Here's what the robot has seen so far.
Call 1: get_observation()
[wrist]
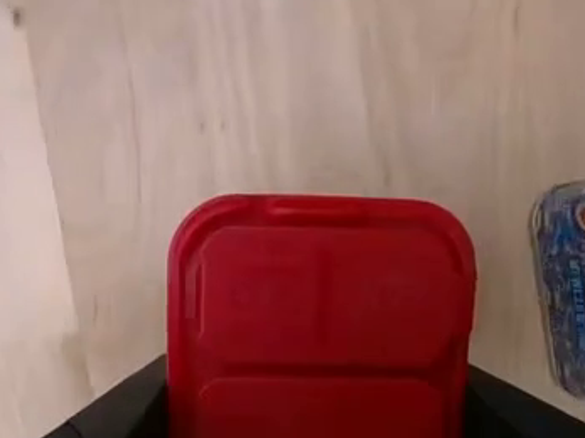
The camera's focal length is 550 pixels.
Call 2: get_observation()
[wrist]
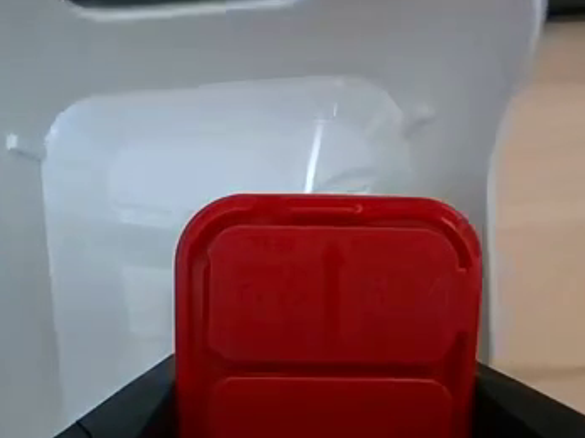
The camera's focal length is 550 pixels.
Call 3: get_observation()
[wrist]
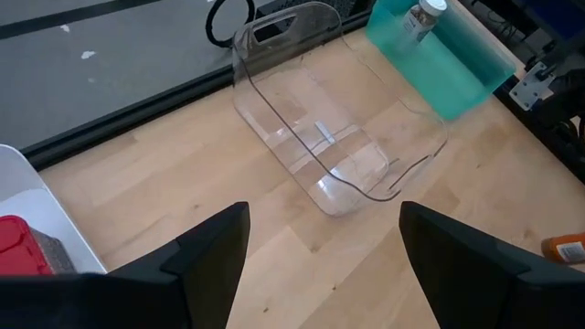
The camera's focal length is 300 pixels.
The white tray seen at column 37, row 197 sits 0.332 m from the gripper's fingertips.
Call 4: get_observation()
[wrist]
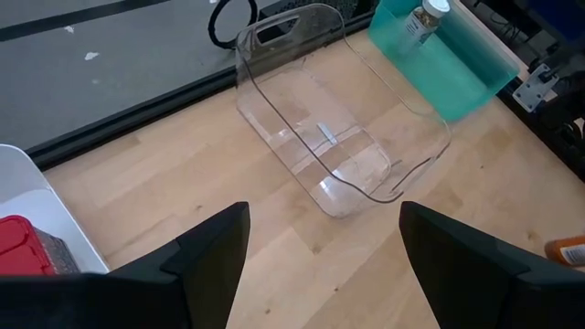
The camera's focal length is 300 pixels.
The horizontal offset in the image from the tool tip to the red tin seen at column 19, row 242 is 0.210 m to the left.
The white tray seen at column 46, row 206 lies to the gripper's left.
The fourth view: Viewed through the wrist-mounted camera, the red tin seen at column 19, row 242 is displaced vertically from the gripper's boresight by 0.068 m down.
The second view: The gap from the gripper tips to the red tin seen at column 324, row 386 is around 0.029 m.
